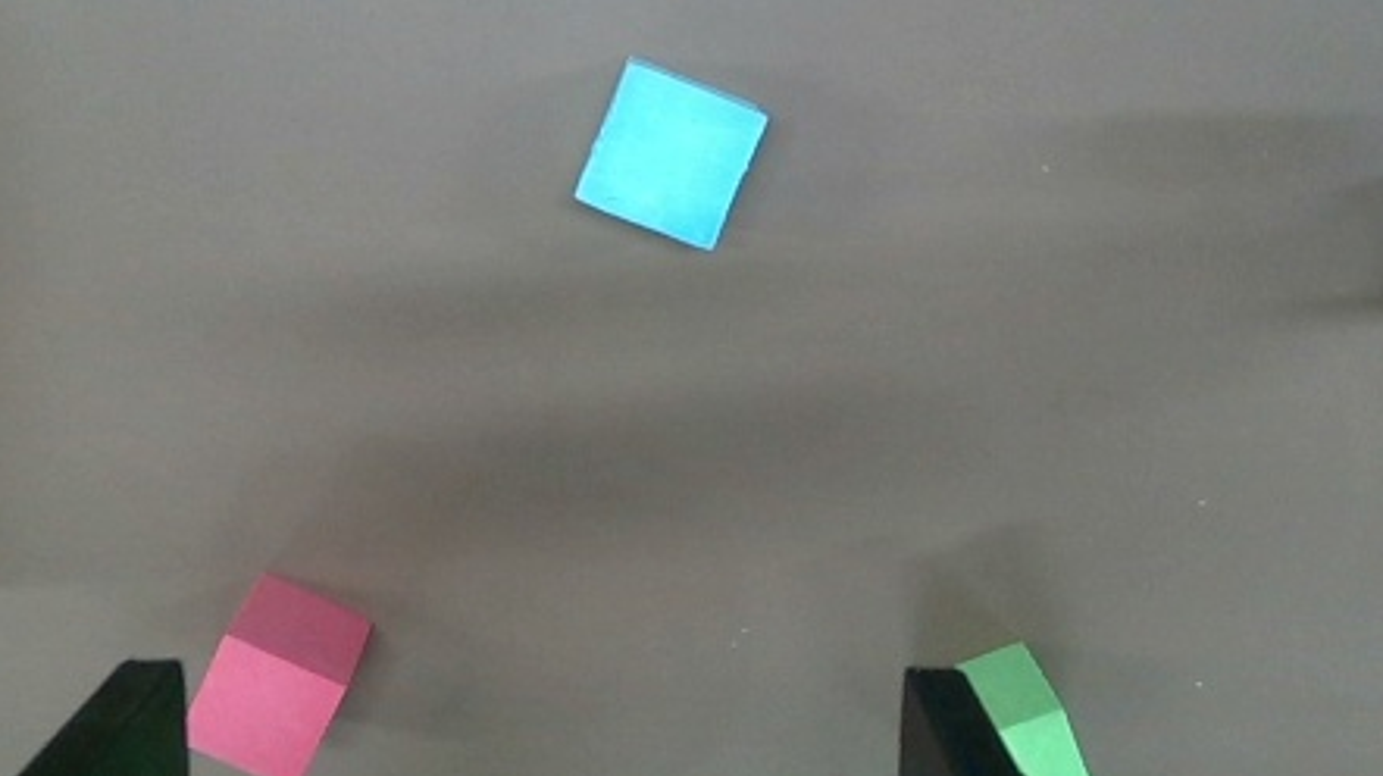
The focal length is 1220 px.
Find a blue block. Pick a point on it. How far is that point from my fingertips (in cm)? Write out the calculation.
Where the fingertips would meet: pixel (550, 694), depth ≈ 16.4 cm
Blue block: pixel (674, 145), depth ≈ 48.9 cm
Ahead = object depth - fingertip depth = 48.9 - 16.4 = 32.5 cm
Right of the fingertips ≈ 3.0 cm
Down from the fingertips ≈ -9.8 cm
Total distance = sqrt(ahead^2 + right^2 + down^2) = sqrt(32.5^2 + 3.0^2 + (-9.8)^2) = 34.1 cm
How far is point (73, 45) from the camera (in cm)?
53.5
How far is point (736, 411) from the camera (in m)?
0.57
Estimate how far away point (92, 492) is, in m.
0.58
